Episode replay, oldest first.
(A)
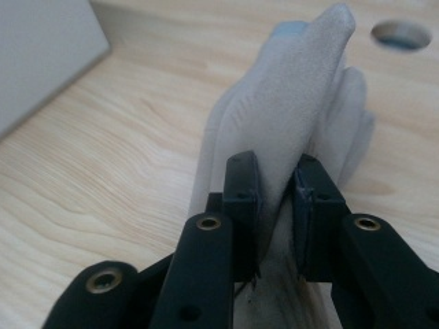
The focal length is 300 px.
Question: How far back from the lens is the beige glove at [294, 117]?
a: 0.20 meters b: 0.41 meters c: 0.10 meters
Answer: c

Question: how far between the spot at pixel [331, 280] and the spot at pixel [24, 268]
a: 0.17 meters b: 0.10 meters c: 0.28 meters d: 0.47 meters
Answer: a

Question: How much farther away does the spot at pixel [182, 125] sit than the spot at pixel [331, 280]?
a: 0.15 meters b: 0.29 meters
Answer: a

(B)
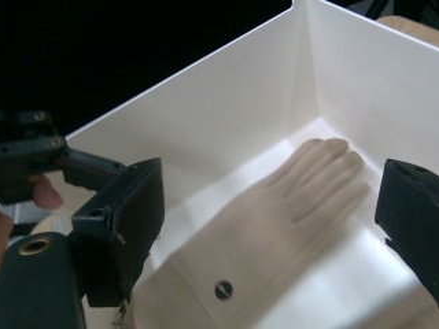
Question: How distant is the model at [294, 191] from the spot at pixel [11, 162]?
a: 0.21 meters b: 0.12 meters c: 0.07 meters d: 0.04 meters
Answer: a

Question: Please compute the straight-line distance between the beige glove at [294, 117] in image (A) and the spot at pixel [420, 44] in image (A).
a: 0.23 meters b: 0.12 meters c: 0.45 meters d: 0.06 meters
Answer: a

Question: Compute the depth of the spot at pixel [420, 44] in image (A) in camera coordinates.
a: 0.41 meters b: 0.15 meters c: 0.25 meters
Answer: c

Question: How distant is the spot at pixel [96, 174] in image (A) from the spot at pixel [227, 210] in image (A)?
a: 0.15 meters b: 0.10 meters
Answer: a

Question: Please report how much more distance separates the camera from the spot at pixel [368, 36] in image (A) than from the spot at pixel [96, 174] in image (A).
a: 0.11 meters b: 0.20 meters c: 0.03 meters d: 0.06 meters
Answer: d

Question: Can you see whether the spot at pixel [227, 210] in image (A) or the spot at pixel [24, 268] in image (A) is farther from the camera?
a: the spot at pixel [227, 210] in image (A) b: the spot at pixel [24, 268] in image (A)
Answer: b

